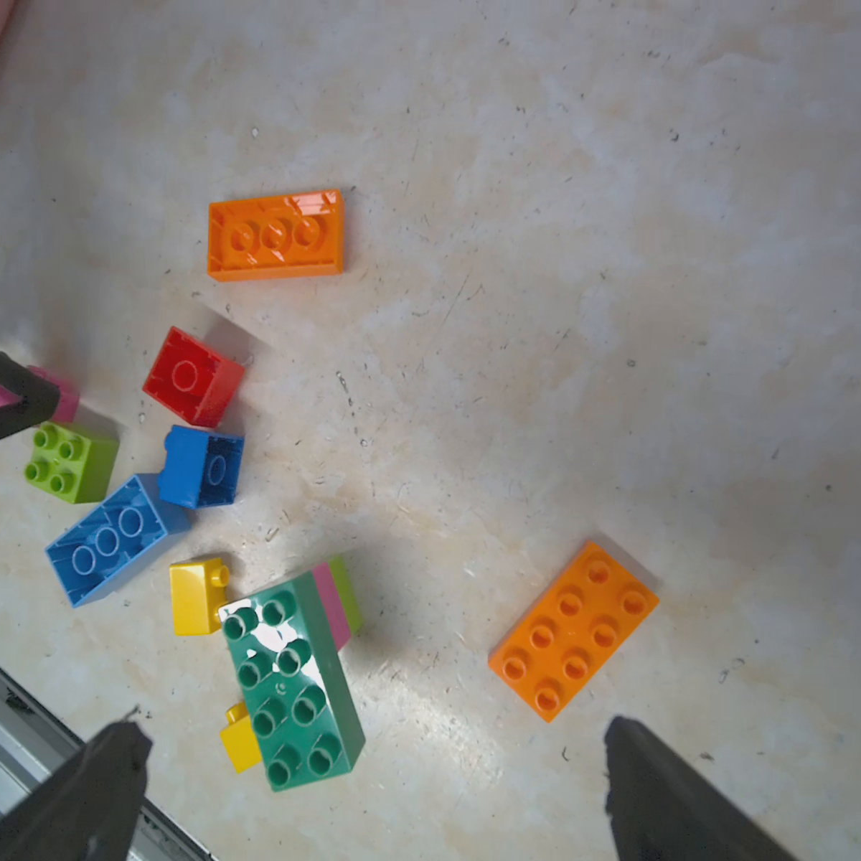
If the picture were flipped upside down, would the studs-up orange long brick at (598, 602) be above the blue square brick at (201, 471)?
Yes.

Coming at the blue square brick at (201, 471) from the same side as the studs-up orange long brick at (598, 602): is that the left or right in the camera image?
Right.

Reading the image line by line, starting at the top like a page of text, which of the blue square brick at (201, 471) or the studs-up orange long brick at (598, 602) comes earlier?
The blue square brick.

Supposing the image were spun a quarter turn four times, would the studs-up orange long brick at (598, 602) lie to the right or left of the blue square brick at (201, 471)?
Right.

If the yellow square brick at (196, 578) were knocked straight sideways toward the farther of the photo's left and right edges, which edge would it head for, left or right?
Right.

